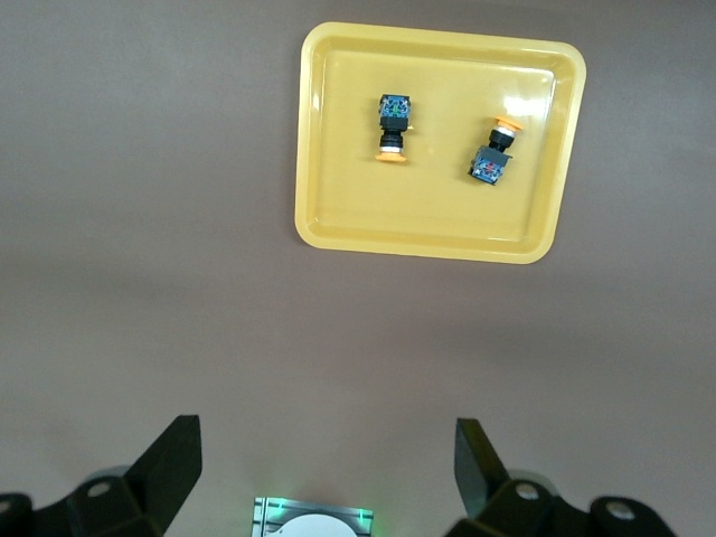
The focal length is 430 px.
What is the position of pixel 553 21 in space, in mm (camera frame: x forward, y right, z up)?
(514, 230, 298)

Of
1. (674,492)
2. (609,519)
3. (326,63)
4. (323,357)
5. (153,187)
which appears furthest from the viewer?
(674,492)

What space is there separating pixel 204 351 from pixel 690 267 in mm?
696

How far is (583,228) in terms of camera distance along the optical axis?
0.578m

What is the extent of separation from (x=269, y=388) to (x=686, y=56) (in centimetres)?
70.0

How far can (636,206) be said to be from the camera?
1.871 ft

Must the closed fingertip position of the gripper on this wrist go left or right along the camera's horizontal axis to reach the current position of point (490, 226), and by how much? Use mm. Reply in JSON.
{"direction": "right", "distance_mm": 185}

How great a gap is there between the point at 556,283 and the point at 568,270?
24mm

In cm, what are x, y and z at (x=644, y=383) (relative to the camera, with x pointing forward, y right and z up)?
(63.8, 42.3, -16.8)

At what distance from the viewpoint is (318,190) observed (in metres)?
0.567

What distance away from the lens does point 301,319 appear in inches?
24.21

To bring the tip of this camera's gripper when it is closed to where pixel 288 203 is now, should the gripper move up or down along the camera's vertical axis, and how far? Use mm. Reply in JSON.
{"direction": "up", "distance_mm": 148}

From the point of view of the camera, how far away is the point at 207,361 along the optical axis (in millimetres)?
634

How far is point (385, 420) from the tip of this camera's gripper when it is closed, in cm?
52.4

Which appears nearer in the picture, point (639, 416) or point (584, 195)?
point (584, 195)

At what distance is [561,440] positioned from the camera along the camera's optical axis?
2.181 ft

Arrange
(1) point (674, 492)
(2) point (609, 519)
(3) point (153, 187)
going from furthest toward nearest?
(1) point (674, 492) > (3) point (153, 187) > (2) point (609, 519)

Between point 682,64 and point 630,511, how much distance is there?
62.4 cm

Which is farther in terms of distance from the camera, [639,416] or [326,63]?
[639,416]

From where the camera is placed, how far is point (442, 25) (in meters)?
0.516

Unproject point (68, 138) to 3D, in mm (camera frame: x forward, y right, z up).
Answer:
(550, -375, 170)

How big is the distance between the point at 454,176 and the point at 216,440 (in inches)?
20.88

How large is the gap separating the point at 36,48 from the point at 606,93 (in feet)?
2.305

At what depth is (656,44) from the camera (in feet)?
1.701

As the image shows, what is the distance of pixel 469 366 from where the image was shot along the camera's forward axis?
633 millimetres

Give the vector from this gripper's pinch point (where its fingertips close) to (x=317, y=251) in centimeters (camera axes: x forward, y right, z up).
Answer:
(42.5, -4.8, 8.6)

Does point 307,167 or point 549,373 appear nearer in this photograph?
point 307,167
